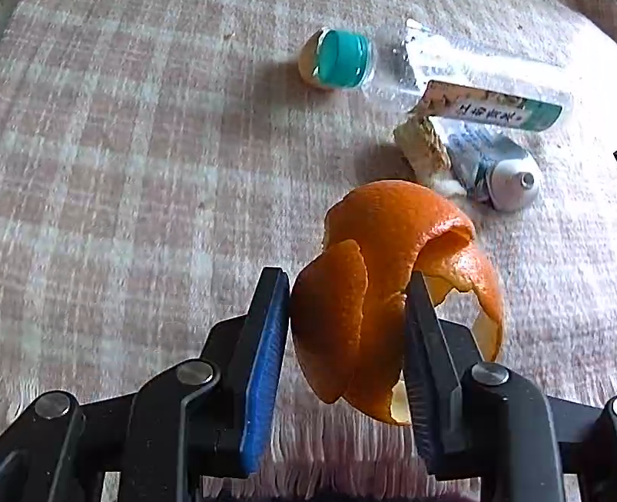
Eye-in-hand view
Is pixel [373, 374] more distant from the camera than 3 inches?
Yes
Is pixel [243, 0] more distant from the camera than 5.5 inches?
Yes
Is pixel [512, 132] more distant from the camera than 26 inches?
No
